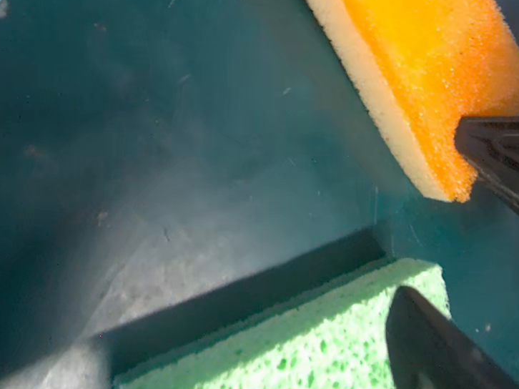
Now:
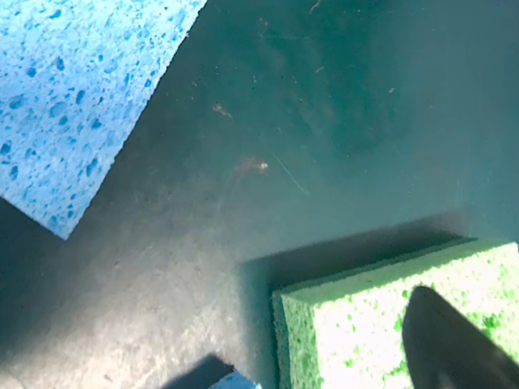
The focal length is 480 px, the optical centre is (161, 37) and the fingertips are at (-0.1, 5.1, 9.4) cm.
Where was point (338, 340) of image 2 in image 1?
out of view
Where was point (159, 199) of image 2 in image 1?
out of view
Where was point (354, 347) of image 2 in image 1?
out of view
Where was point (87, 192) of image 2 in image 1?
out of view
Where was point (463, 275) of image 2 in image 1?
[366, 322]
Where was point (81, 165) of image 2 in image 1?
out of view
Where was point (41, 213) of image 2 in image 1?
out of view
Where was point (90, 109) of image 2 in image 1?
out of view
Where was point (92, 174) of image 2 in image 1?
out of view
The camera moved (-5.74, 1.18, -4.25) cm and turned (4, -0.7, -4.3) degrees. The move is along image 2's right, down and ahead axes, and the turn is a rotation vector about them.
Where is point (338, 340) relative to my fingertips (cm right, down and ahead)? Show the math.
Match in image 1: out of view, so can't triangulate
Depth by eye ≈ 15.5 cm
Right of the camera ≈ 5.7 cm
Down from the camera ≈ 9.0 cm
Offset = (right, down, depth) - fingertips = (5.7, 9.0, 15.5) - (-0.1, 5.1, 9.4) = (5.8, 3.9, 6.1) cm
Is that point where the fingertips would close? no
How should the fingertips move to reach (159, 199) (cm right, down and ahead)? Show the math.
Match in image 1: out of view, so can't triangulate
Depth by eye ≈ 15.9 cm
Right of the camera ≈ -0.1 cm
Down from the camera ≈ 4.9 cm
Offset = (right, down, depth) - fingertips = (-0.1, 4.9, 15.9) - (-0.1, 5.1, 9.4) = (0.0, -0.2, 6.5) cm
Is that point where the fingertips would close? no
